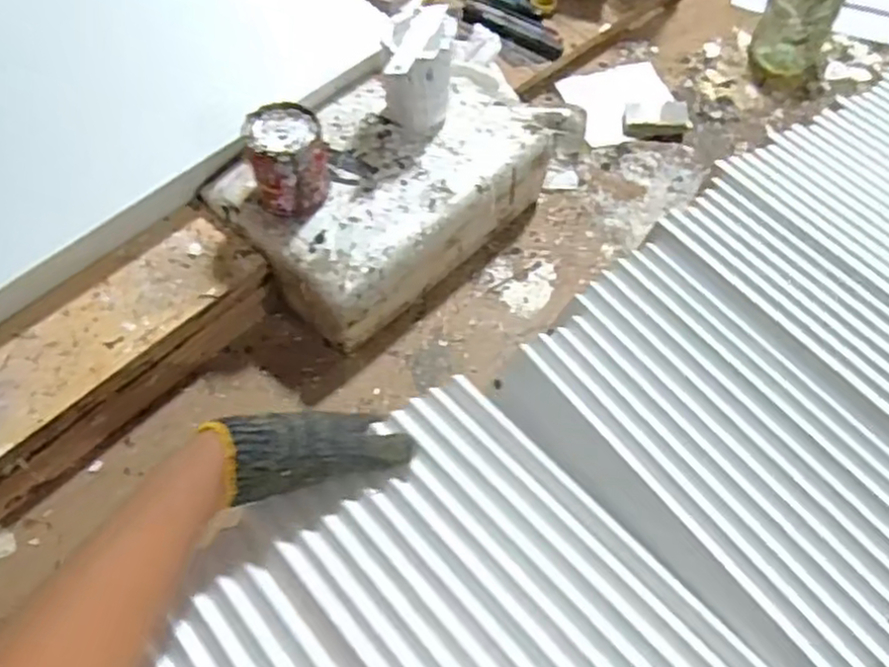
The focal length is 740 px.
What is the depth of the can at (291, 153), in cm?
64.1
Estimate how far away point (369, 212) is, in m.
0.68
